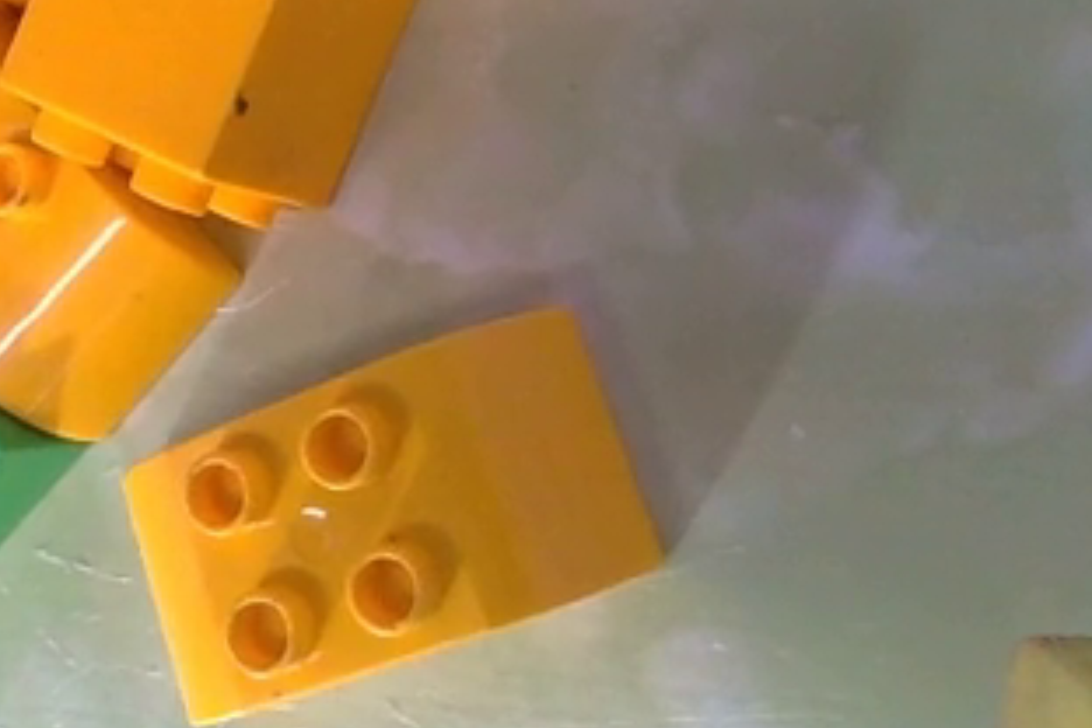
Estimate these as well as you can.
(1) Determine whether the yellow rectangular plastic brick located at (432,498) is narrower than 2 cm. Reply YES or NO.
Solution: NO
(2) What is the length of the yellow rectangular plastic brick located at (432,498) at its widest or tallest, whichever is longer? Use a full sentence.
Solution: Judging from the image, the yellow rectangular plastic brick located at (432,498) is about 5.9 cm long.
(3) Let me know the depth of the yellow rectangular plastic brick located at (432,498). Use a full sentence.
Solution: Seen from the camera, the yellow rectangular plastic brick located at (432,498) lies at a depth of 14.8 cm.
